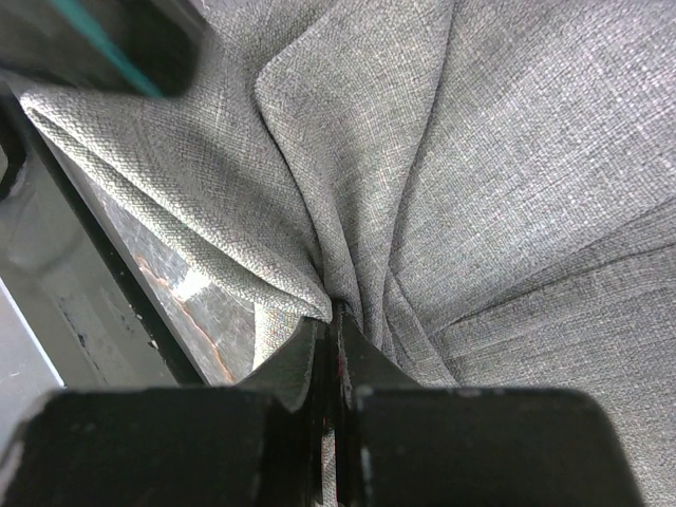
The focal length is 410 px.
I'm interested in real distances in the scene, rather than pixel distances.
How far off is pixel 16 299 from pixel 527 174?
0.33 metres

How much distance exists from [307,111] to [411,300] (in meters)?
0.07

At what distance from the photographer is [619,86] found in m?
0.10

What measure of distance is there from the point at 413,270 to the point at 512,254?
31 mm

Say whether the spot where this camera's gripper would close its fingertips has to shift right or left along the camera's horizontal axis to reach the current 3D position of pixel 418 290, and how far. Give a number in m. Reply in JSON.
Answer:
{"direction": "right", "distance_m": 0.029}

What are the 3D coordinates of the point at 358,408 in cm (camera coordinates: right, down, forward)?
(0.2, 1.4, 3.7)

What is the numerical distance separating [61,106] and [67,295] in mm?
204

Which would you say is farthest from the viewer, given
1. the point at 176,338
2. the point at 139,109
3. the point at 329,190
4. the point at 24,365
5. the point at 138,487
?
the point at 24,365

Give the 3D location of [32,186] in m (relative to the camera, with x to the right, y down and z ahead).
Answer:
(-0.179, -0.040, 0.241)

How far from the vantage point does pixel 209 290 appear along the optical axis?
193mm

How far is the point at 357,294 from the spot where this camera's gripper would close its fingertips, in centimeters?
1.6

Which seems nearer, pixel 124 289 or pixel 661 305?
pixel 661 305

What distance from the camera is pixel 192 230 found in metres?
0.11

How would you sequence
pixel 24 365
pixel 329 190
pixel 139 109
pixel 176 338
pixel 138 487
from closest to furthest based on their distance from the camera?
pixel 138 487 → pixel 139 109 → pixel 329 190 → pixel 176 338 → pixel 24 365

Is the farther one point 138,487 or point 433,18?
point 433,18

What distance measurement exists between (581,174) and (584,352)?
5.2cm

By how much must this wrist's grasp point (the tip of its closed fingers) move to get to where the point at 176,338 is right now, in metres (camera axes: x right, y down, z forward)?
(-0.083, 0.024, 0.071)

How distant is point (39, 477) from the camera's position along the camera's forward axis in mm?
30

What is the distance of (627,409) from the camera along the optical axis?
0.389 feet

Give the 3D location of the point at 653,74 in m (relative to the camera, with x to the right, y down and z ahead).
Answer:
(0.073, -0.042, 0.095)

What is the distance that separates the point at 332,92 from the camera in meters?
0.12

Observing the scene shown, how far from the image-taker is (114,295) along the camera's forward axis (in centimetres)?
23.2

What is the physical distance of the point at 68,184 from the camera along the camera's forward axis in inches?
9.07

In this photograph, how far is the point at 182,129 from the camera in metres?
0.11

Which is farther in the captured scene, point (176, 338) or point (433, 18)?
point (176, 338)

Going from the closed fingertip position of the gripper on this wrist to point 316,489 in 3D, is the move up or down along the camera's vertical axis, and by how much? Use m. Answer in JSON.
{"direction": "down", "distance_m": 0.019}

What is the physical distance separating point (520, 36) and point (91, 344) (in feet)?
0.91
